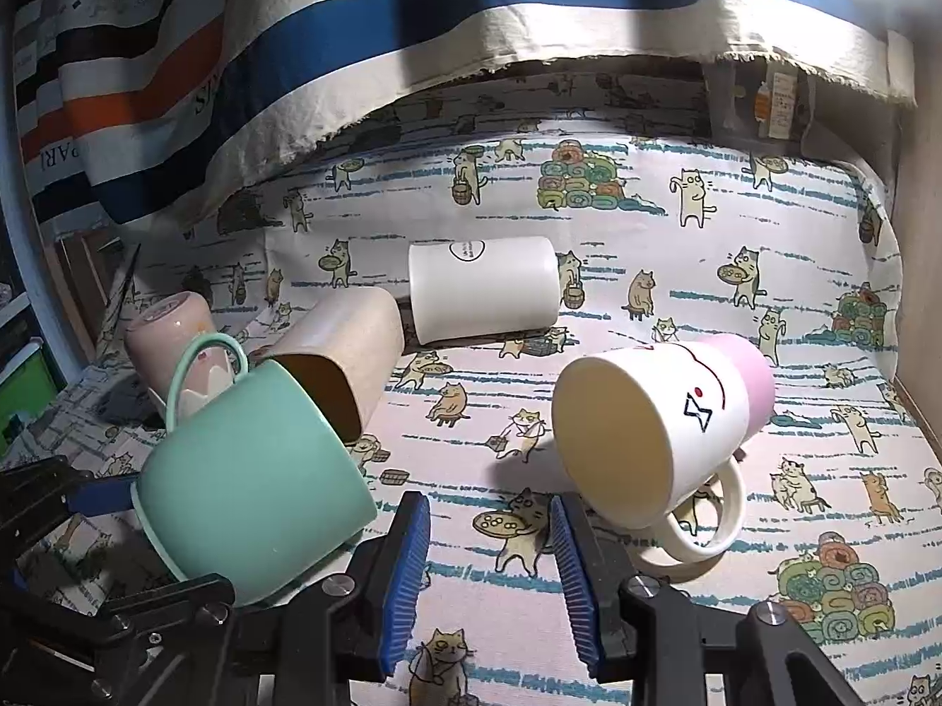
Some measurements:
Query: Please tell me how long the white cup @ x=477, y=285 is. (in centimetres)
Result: 10.9
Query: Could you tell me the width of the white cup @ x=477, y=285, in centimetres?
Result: 7.3
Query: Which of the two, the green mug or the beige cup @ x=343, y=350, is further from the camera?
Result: beige cup
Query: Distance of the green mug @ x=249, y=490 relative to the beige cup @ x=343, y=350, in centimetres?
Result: 11.2
